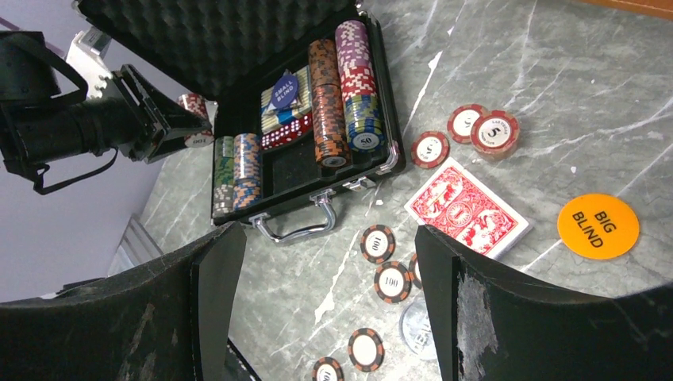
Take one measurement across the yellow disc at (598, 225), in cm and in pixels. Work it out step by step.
Real span: about 4.8 cm
Opposite edges: (598, 194), (598, 259)
Span in the image = 259 - 194 = 65 px
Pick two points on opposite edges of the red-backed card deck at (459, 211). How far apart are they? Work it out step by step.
Real span: about 9.1 cm
Opposite edges: (425, 182), (506, 250)
Span in the image = sqrt((506 - 425)^2 + (250 - 182)^2) = 106 px
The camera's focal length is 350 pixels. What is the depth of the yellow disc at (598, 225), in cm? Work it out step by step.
Depth = focal length * real span / span in the image = 350 * 4.8 / 65 = 25.8 cm
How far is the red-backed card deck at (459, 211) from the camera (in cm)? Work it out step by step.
Depth = focal length * real span / span in the image = 350 * 9.1 / 106 = 30.0 cm
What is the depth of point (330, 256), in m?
0.393
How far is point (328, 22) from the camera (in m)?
0.429
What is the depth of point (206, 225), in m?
0.556
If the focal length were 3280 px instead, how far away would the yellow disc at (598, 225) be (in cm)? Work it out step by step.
Depth = focal length * real span / span in the image = 3280 * 4.8 / 65 = 242.2 cm
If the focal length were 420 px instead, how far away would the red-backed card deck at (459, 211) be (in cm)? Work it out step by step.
Depth = focal length * real span / span in the image = 420 * 9.1 / 106 = 36.1 cm
